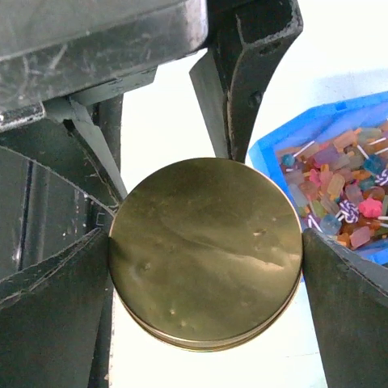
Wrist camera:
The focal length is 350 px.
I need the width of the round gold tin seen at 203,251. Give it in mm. 78 mm
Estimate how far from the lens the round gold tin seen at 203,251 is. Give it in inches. 5.5 in
